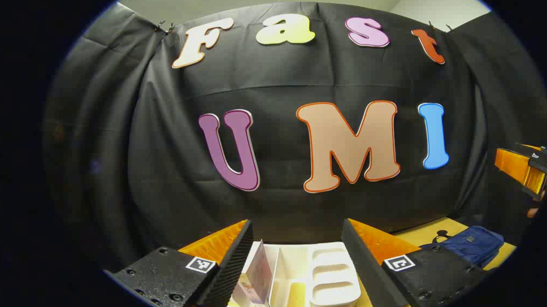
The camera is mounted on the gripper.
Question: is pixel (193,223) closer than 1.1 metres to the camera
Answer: Yep.

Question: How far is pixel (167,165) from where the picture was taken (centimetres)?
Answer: The depth is 62.5 centimetres.

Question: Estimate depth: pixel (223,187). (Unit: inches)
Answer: That's 24.7 inches.

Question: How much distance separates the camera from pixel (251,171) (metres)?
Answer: I'd estimate 0.580 metres.

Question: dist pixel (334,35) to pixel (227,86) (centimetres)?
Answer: 46.2 centimetres or so.

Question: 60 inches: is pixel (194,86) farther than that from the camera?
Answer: Nope.

